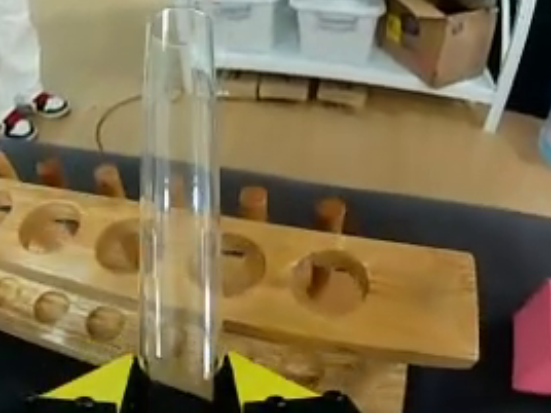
**Compared with the surface at (375, 107), is the surface at (391, 307) farther from the camera?
A: No
B: Yes**
A

**Compared with the surface at (44, 77), is the surface at (270, 116) farther from the camera?
A: Yes
B: No**
B

**Compared with the surface at (101, 259), is the surface at (473, 157) farther from the camera?
A: Yes
B: No**
A

**From this vantage point, how far off is the surface at (15, 261)?
A: 0.3ft
B: 0.4ft
C: 0.2ft**
B

**how far the surface at (473, 157) from the surface at (101, 259)
A: 4.9ft
B: 2.2ft**
A

